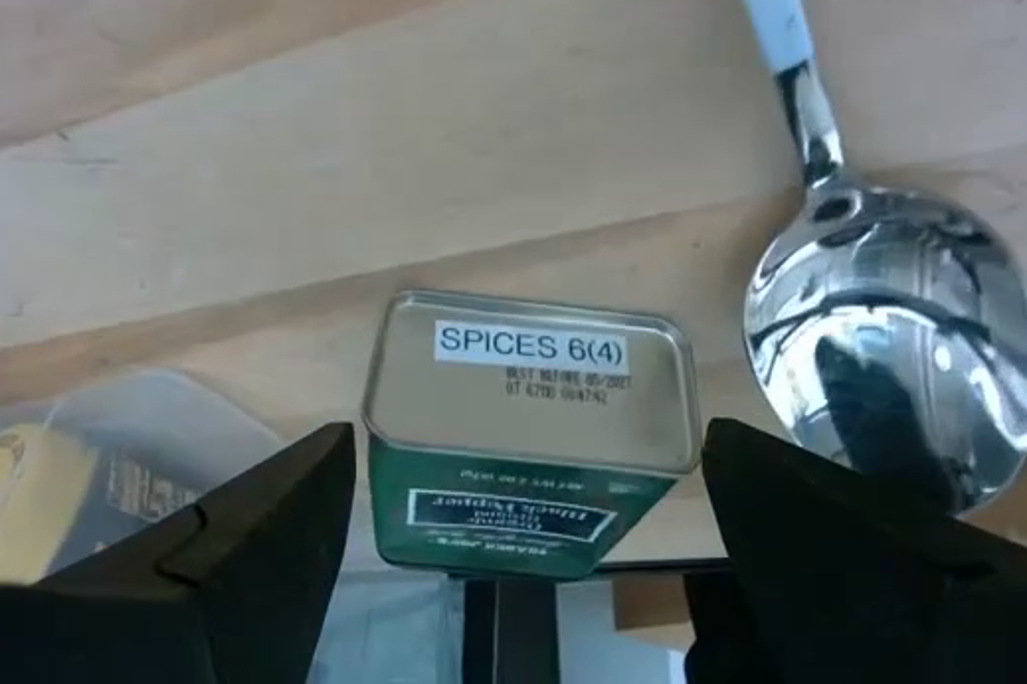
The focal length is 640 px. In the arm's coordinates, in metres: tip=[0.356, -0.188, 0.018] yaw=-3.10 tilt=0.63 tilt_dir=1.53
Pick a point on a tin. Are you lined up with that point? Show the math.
Tin: at (531, 431)
Spot straight below the gripper: (531, 428)
Error right in the image ≈ -0.001 m
Error up in the image ≈ 0.000 m
Image right, in the arm's axes = (cos(yaw), sin(yaw)) = (cos(-3.10), sin(-3.10)) = (-0.999, -0.042)
Image up, in the arm's axes = (-sin(yaw), cos(yaw)) = (0.042, -0.999)
Move = error right × image right + error up × image up = -0.001 × (-0.999, -0.042) + 0.000 × (0.042, -0.999) = (0.001, 0.000) m
Target = tip + move = (0.356, -0.188) + (0.001, 0.000) = (0.357, -0.188) m
Length of the move = √(0.001² + 0.000²) = 0.001 m
Lined up (within 0.02 m)? 0.001 < 0.02, so yes
